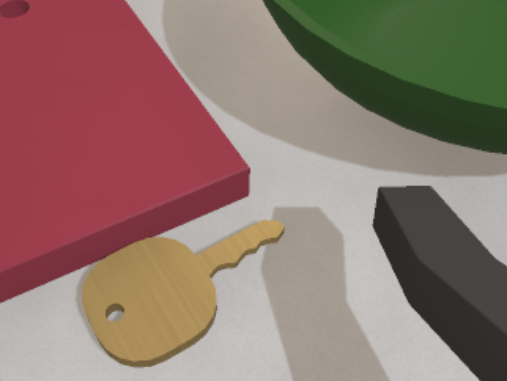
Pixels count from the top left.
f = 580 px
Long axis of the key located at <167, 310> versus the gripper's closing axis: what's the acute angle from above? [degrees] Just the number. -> 30
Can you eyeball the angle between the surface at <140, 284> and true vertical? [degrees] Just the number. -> 90
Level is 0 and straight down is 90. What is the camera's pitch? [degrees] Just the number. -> 52
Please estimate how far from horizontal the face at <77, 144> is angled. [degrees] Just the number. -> 0
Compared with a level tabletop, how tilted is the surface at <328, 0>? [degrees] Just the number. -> 36
